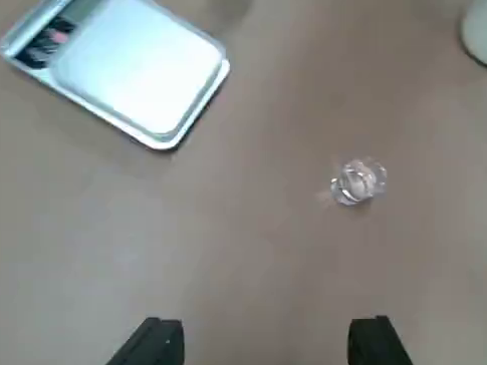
* **the measuring cup width across:** 57 millimeters.
